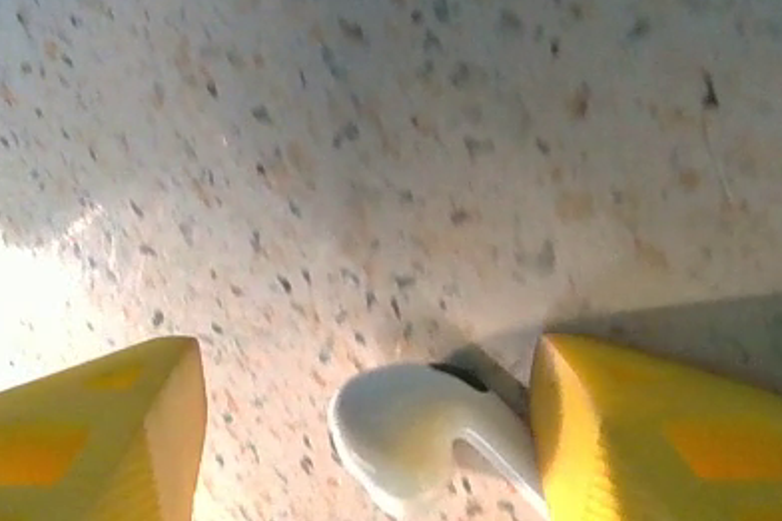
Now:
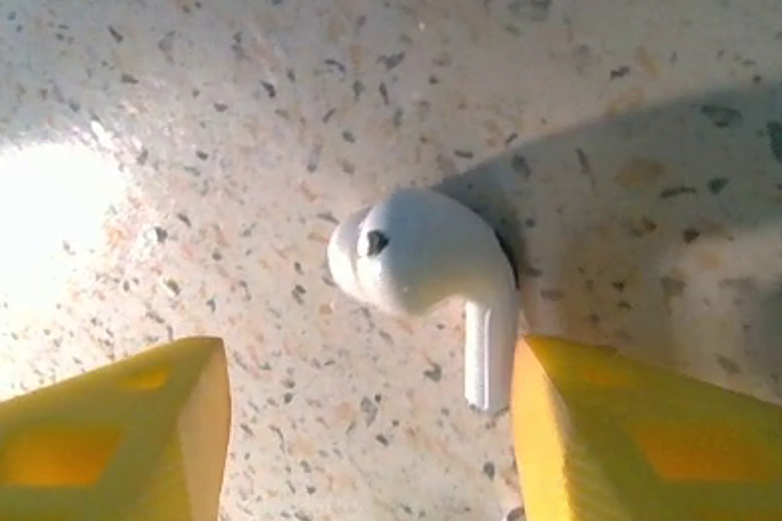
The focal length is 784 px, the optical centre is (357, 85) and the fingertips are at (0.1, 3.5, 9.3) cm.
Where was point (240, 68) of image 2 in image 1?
[258, 262]
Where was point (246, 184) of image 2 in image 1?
[258, 361]
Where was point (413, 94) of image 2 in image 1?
[423, 313]
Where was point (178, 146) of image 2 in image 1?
[193, 317]
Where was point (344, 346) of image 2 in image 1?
[350, 518]
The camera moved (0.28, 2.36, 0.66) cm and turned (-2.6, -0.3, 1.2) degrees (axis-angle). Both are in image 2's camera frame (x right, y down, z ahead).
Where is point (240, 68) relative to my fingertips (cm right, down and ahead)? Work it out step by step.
In image 1: (258, 262)
Lens distortion: small
Without the rotation = (258, 262) rotated by (2.6, 0.3, -1.2) degrees = (266, 227)
Disparity in y = 227 - 68 = 159 px
Pixels from centre = 227 - 85 = 142 px
Depth = (focal length · move down - pixels from centre · move ahead) / disparity = (784 · 2.36 - 142 · 0.66) / 159 = (1850.24 - 93.72) / 159 = 1756.52 / 159 = 11.0 cm
Right of the camera = (x - centre x) · depth / focal length = (240 - 357) · 11.0 / 784 = -1.6 cm
Down from the camera = (y - centre y) · depth / focal length = (68 - 85) · 11.0 / 784 = -0.2 cm
Offset = (right, down, depth) - fingertips = (-1.6, -0.2, 11.0) - (0.1, 3.5, 9.3) = (-1.7, -3.7, 1.7) cm
Between the fingers? no
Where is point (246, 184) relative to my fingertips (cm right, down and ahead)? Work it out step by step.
In image 1: (258, 361)
Lens distortion: small
Without the rotation = (258, 361) rotated by (2.6, 0.3, -1.2) degrees = (269, 323)
Disparity in y = 323 - 184 = 139 px
Pixels from centre = 323 - 85 = 238 px
Depth = (focal length · move down - pixels from centre · move ahead) / disparity = (784 · 2.36 - 238 · 0.66) / 139 = (1850.24 - 157.08) / 139 = 1693.16 / 139 = 12.2 cm
Right of the camera = (x - centre x) · depth / focal length = (246 - 357) · 12.2 / 784 = -1.7 cm
Down from the camera = (y - centre y) · depth / focal length = (184 - 85) · 12.2 / 784 = 1.5 cm
Offset = (right, down, depth) - fingertips = (-1.7, 1.5, 12.2) - (0.1, 3.5, 9.3) = (-1.8, -2.0, 2.9) cm
Between the fingers? no
